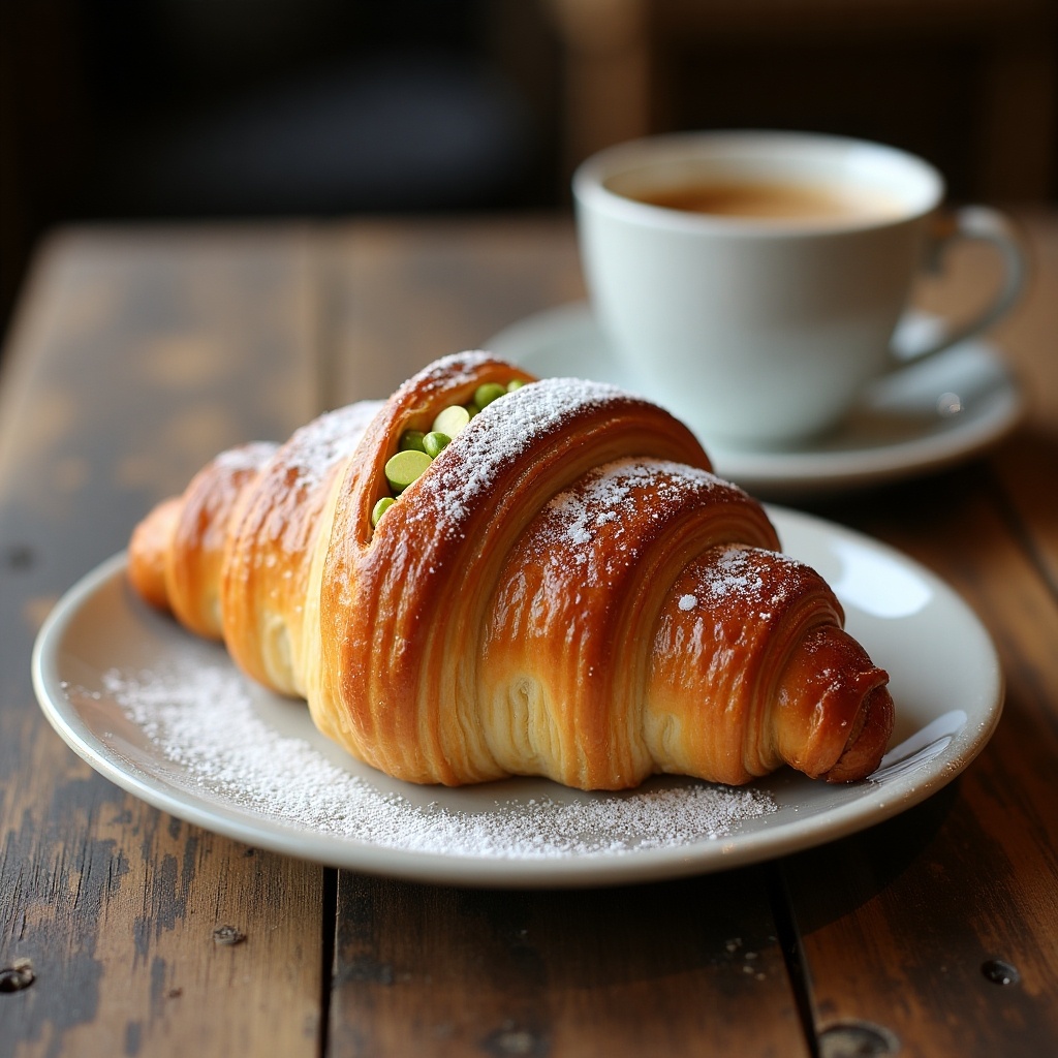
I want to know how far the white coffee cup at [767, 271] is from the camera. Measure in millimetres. Somewhere near 563 millimetres.
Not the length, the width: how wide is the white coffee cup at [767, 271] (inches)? roughly 3.4 inches
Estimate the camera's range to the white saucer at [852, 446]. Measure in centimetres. 58.6 centimetres.
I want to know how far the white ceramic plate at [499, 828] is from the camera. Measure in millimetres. 407 millimetres.
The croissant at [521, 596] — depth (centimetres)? Its depth is about 41.4 centimetres.
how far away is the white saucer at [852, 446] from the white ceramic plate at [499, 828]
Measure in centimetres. Around 21.8 centimetres.
